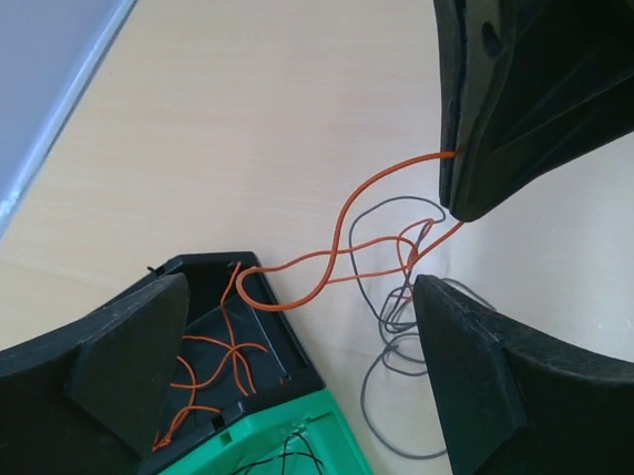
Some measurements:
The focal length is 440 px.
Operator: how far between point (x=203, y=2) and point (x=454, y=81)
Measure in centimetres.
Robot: 52.6 centimetres
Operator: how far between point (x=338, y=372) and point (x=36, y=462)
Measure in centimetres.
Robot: 26.3 centimetres
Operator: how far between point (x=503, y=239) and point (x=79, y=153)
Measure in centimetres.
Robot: 45.5 centimetres
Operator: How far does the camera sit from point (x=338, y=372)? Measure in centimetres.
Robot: 31.9 centimetres
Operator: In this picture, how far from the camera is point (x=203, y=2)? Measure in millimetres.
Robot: 546 millimetres
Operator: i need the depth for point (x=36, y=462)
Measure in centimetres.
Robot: 7.2 centimetres
